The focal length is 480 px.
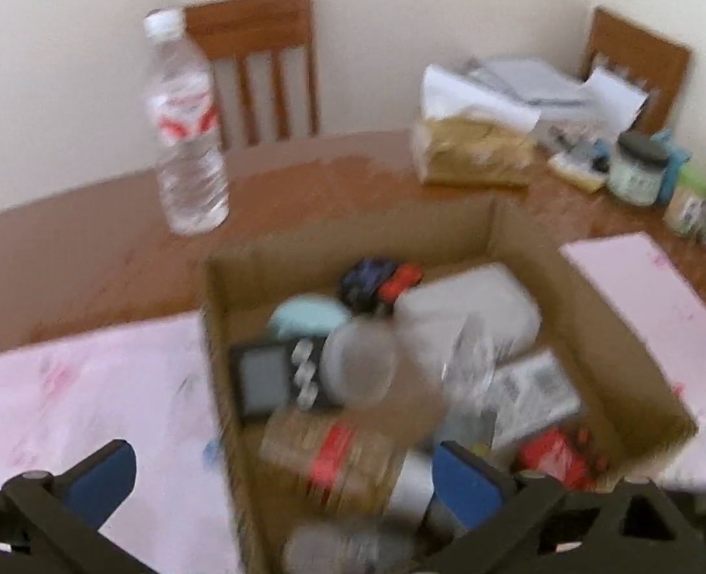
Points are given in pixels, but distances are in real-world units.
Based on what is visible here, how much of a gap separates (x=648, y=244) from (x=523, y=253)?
0.218 metres

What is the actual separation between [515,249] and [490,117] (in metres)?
0.196

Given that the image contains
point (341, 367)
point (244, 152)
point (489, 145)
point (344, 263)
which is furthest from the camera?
point (244, 152)

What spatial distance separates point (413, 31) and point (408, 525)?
127.4cm

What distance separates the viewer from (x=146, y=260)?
0.433m

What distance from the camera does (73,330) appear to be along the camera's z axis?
0.362m

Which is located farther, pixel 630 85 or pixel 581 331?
pixel 630 85

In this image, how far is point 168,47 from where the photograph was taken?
1.162ft

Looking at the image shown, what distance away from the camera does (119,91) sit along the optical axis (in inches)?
40.69

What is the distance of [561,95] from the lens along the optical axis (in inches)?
42.76

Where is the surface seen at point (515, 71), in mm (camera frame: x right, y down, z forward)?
(466, -600, 1191)

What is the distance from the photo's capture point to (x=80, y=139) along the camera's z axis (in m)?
1.067

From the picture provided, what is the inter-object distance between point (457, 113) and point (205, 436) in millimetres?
419

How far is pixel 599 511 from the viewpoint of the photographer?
0.263 ft

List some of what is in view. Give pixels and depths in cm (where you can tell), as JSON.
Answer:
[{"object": "clear glass jar", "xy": [361, 360]}, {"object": "water bottle", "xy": [190, 124]}, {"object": "open cardboard box", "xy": [355, 244], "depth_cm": 36.7}, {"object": "red-labelled jar", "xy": [335, 457], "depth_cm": 22.4}, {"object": "grey flat box", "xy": [471, 305], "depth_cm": 30.6}]

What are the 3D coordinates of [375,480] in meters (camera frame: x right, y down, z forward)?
(0.013, 0.095, 0.224)

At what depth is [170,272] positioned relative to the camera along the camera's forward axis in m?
0.418

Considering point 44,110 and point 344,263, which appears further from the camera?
point 44,110
